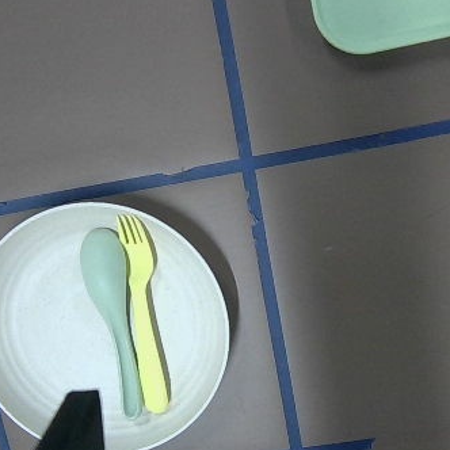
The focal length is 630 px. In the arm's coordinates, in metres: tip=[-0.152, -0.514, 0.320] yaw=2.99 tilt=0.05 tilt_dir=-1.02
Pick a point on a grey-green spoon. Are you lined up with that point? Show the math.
Grey-green spoon: pixel (103, 256)
Spot straight below the gripper: (283, 230)
Offset right in the image ~ -0.133 m
Offset up in the image ~ -0.016 m
Image right, in the arm's axes = (cos(yaw), sin(yaw)) = (cos(2.99), sin(2.99)) = (-0.989, 0.151)
Image up, in the arm's axes = (-sin(yaw), cos(yaw)) = (-0.151, -0.989)
Move = offset right * image right + offset up * image up = -0.133 * (-0.989, 0.151) + (-0.016) * (-0.151, -0.989) = (0.134, -0.004) m
Target = tip + move = (-0.152, -0.514) + (0.134, -0.004) = (-0.018, -0.518) m
Distance to move = sqrt(0.134**2 + (-0.004)**2) = 0.134 m
Lined up (within 0.02 m)? 0.134 >= 0.02, so no
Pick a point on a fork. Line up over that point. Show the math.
Fork: pixel (130, 229)
Spot straight below the gripper: (283, 230)
Offset right in the image ~ -0.113 m
Offset up in the image ~ 0.003 m
Image right, in the arm's axes = (cos(yaw), sin(yaw)) = (cos(2.99), sin(2.99)) = (-0.989, 0.151)
Image up, in the arm's axes = (-sin(yaw), cos(yaw)) = (-0.151, -0.989)
Move = offset right * image right + offset up * image up = -0.113 * (-0.989, 0.151) + 0.003 * (-0.151, -0.989) = (0.111, -0.020) m
Target = tip + move = (-0.152, -0.514) + (0.111, -0.020) = (-0.041, -0.534) m
Distance to move = sqrt(0.111**2 + (-0.020)**2) = 0.113 m
Lined up before the move (within 0.02 m)? 0.113 >= 0.02, so no
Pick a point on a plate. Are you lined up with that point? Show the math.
Plate: pixel (39, 338)
Spot straight below the gripper: (283, 230)
Offset right in the image ~ -0.193 m
Offset up in the image ~ -0.085 m
Image right, in the arm's axes = (cos(yaw), sin(yaw)) = (cos(2.99), sin(2.99)) = (-0.989, 0.151)
Image up, in the arm's axes = (-sin(yaw), cos(yaw)) = (-0.151, -0.989)
Move = offset right * image right + offset up * image up = -0.193 * (-0.989, 0.151) + (-0.085) * (-0.151, -0.989) = (0.204, 0.055) m
Target = tip + move = (-0.152, -0.514) + (0.204, 0.055) = (0.052, -0.459) m
Distance to move = sqrt(0.204**2 + 0.055**2) = 0.211 m
Lined up (within 0.02 m)? 0.211 >= 0.02, so no
